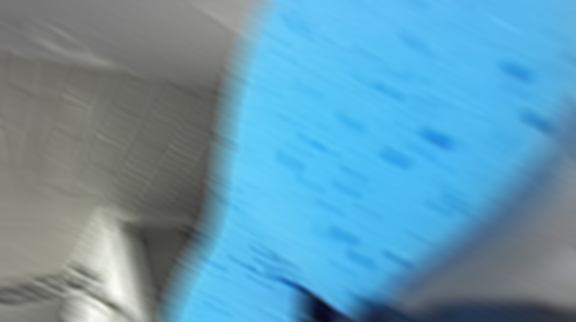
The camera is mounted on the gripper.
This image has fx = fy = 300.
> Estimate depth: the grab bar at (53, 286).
Approximately 74 cm.
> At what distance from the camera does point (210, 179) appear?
Approximately 86 cm.
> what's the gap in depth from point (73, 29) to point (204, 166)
Approximately 50 cm.
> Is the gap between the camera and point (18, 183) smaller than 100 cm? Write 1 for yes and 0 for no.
1
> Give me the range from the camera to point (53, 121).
Approximately 54 cm.
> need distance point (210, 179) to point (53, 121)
Approximately 41 cm.
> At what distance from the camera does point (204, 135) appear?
Approximately 72 cm.
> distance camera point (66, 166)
Approximately 62 cm.
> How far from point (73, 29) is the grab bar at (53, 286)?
Approximately 71 cm.
